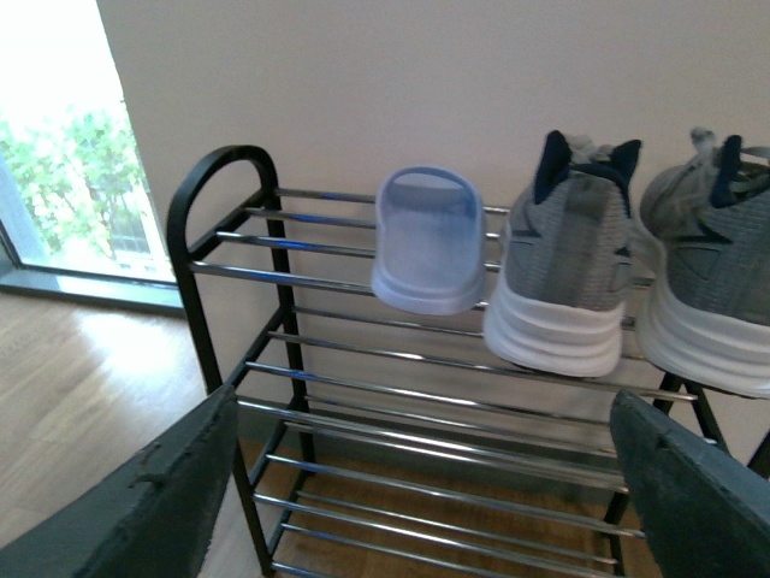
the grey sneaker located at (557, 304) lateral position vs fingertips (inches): 3.3 to the right
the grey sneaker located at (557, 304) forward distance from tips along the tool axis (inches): 5.6
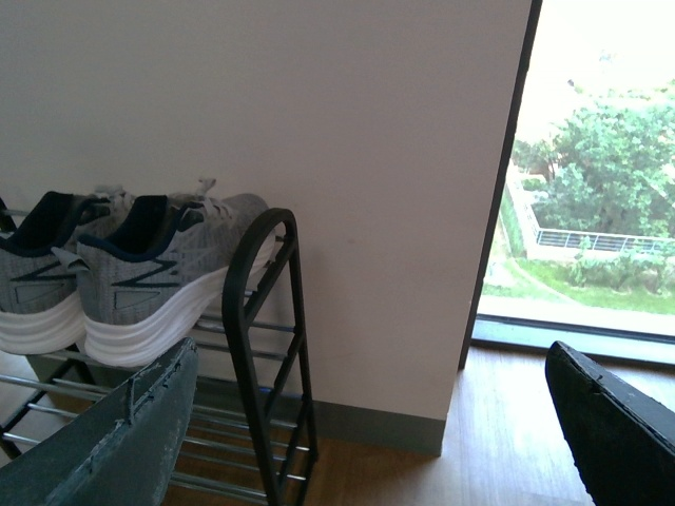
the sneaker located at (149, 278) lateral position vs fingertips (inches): 6.6 to the left
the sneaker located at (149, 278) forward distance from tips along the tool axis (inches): 8.7
